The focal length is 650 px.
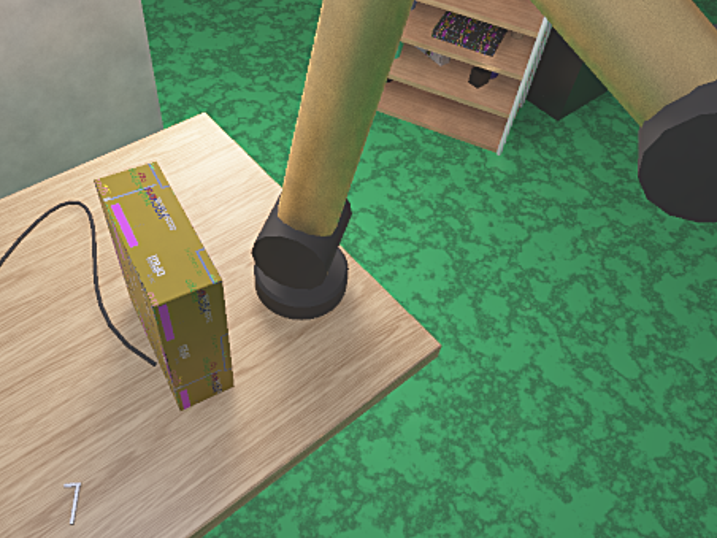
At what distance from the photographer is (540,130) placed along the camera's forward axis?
204.3cm

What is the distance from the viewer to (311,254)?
0.670 m

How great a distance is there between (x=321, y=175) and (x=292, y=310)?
20.2 centimetres

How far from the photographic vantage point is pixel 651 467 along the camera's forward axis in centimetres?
139.9

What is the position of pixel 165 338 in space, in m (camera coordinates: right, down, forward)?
(-0.170, 0.061, 0.569)

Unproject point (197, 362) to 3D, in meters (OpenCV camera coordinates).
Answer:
(-0.156, 0.090, 0.627)

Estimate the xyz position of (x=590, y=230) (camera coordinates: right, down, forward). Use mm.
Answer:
(639, -106, 1801)

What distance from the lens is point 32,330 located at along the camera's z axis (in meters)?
0.721

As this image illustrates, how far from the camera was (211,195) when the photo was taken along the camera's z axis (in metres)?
0.870

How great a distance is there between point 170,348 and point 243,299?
0.644ft

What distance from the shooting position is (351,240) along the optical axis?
169.6 cm

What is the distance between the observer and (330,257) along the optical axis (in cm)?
69.4

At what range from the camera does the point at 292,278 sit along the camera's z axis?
0.712 metres

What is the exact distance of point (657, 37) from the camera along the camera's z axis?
0.372m
